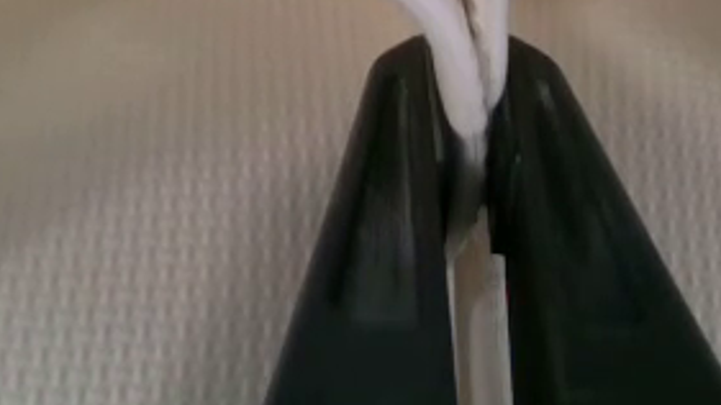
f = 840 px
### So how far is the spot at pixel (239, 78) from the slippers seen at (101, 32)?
37 millimeters.

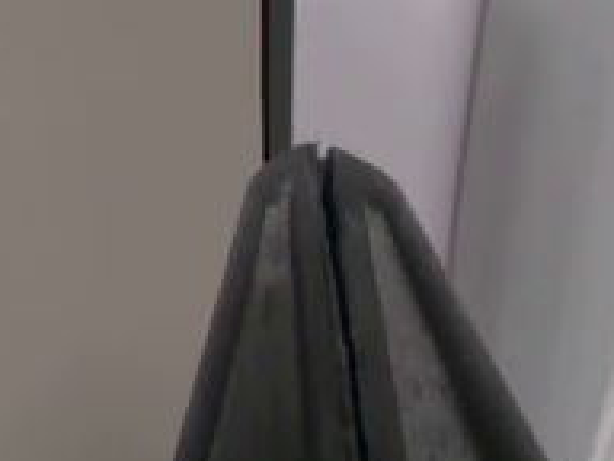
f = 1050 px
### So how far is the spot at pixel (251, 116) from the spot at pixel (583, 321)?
265 millimeters.

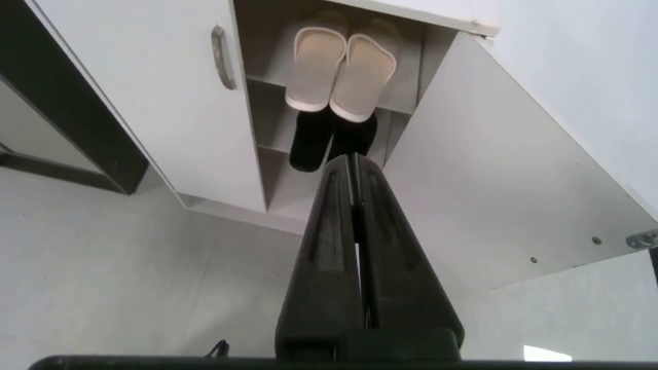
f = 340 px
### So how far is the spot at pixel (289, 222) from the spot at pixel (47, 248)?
719 millimeters.

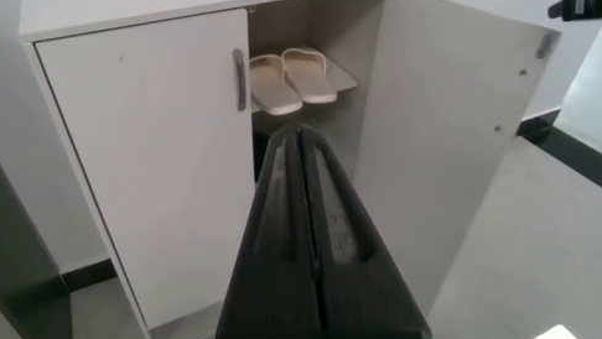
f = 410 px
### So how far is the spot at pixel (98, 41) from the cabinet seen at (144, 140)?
144 millimeters.

